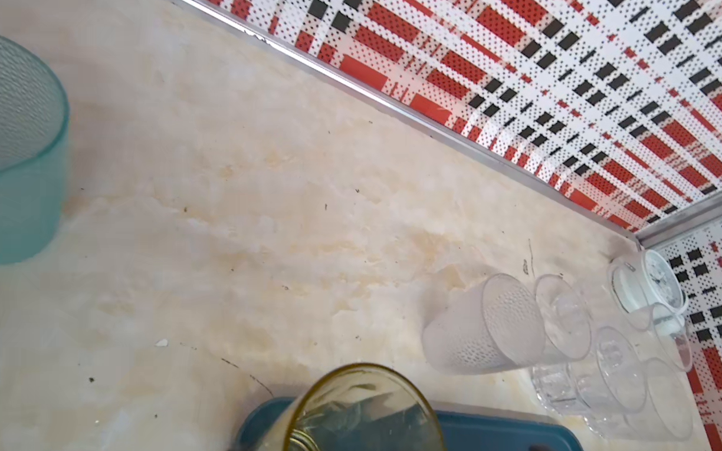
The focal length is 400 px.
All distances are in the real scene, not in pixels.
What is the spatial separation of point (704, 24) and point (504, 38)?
23.7 cm

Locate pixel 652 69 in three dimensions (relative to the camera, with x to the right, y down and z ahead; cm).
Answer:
(39.7, -19.7, 52.5)

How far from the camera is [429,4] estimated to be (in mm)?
479

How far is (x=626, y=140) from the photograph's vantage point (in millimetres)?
629

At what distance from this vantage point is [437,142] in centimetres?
55.8

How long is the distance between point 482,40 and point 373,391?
17.98 inches

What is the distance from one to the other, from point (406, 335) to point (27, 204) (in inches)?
11.81

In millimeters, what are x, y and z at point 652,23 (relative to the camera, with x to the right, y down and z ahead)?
(356, -230, 474)

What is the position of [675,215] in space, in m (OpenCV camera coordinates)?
(0.623, -0.017, 0.748)

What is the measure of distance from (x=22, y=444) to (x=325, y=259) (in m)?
0.23

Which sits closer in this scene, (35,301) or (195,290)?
(35,301)

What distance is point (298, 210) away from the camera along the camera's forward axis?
0.39 m

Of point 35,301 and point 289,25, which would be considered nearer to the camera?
point 35,301

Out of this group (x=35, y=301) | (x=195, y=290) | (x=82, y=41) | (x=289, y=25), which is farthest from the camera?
(x=289, y=25)

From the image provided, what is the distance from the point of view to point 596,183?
27.90 inches

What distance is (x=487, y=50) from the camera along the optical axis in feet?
1.72

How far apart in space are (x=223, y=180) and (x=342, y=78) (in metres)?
0.24

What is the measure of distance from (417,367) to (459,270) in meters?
0.13

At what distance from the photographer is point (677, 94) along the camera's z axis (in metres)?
0.55

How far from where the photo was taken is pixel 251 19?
502 millimetres

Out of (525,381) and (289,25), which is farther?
(289,25)

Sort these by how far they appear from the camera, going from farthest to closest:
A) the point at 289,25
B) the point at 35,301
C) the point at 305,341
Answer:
the point at 289,25, the point at 305,341, the point at 35,301

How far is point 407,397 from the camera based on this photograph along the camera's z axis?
199mm
